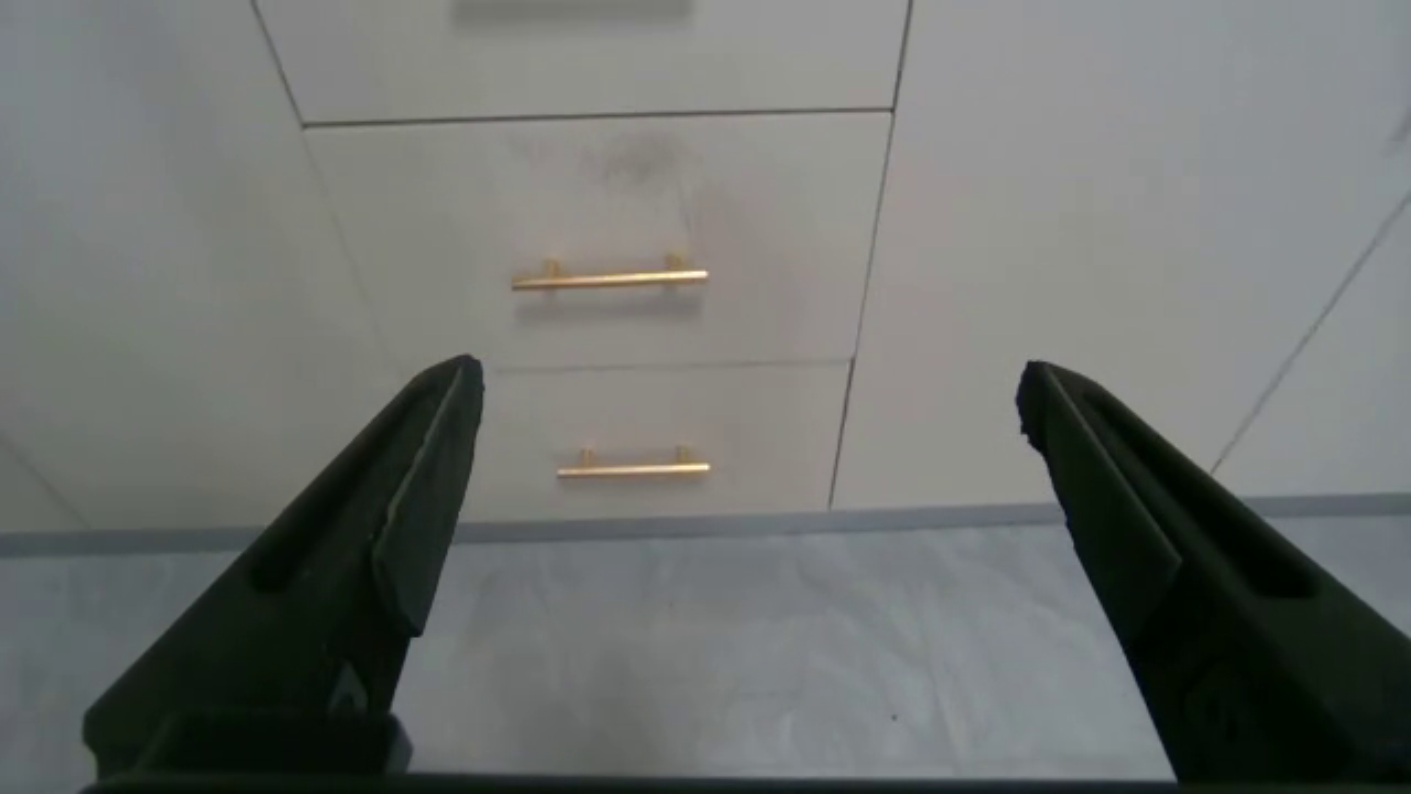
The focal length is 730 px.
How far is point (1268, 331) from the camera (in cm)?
61.2
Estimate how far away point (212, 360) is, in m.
0.628
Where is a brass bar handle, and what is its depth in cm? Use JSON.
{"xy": [677, 274], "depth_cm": 54.9}
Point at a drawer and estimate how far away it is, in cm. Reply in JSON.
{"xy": [408, 58], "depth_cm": 44.8}
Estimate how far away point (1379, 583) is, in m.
0.834
